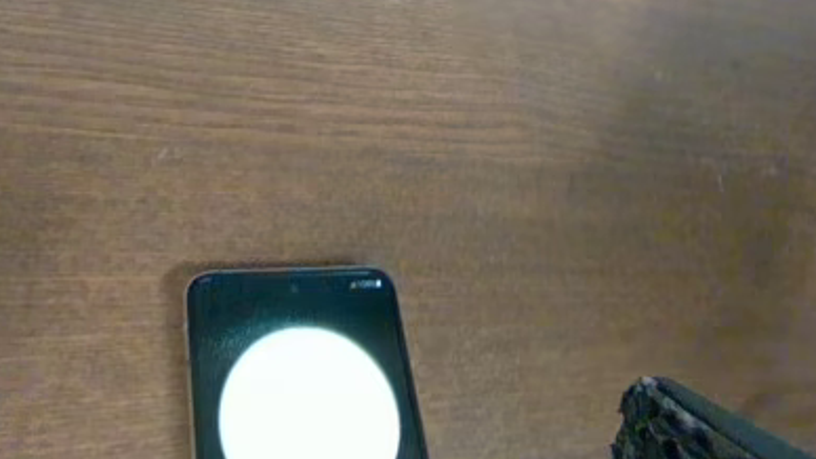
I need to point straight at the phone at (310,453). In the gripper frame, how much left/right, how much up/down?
left: 0.2 cm, down: 9.2 cm
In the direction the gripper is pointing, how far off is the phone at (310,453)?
7.3 cm
